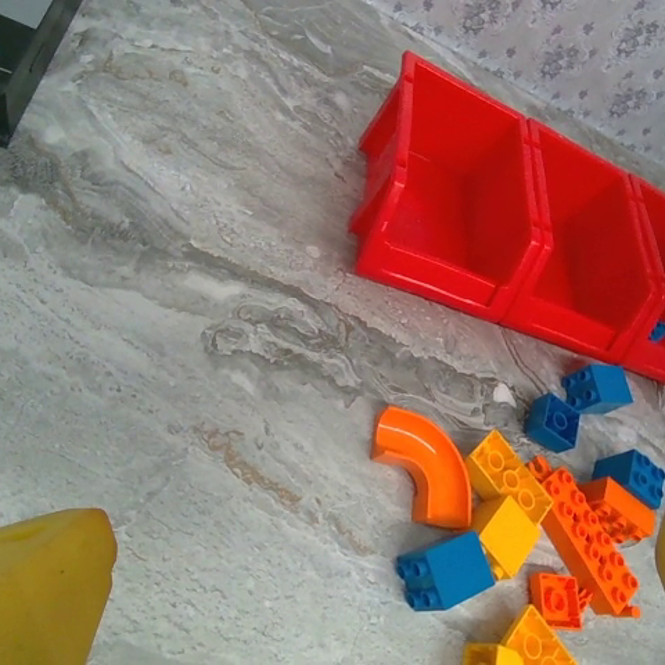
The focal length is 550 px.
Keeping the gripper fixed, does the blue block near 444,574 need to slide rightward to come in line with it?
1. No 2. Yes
1

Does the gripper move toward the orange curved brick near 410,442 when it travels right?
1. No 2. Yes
2

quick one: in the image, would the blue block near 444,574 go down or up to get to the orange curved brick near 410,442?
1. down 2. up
2

